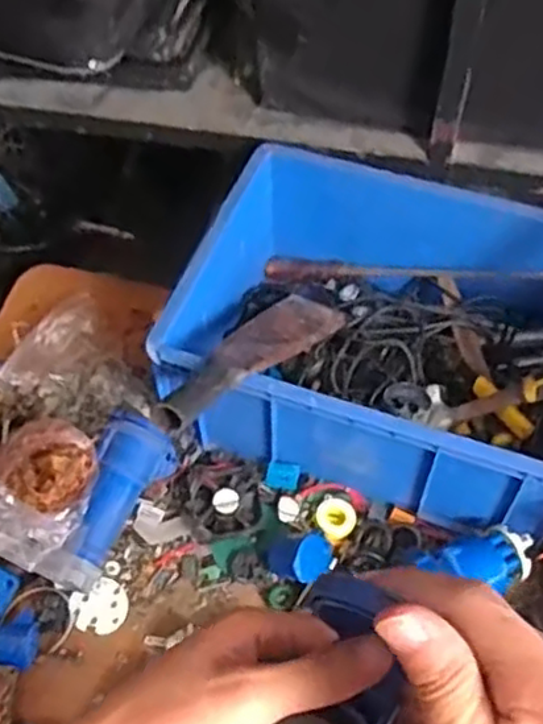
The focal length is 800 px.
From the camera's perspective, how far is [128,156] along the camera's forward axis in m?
2.114

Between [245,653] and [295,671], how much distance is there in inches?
1.10

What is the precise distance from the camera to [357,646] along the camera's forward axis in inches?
10.60

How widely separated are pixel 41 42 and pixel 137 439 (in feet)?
1.616

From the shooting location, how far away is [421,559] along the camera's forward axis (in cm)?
80.9

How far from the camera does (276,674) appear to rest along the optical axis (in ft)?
0.858

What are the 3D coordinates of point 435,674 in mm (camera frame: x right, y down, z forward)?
(46, 88, 210)

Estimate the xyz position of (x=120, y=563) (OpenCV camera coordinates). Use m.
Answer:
(-0.179, 0.243, 0.916)

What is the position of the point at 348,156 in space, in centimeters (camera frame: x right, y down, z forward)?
(9.9, -24.6, 110.5)

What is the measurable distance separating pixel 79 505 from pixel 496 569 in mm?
459

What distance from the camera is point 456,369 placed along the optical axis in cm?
101.2

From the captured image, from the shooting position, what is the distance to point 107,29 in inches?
41.57

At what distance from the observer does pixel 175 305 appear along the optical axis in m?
0.919

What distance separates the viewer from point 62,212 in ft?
6.784

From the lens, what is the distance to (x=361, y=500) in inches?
37.22
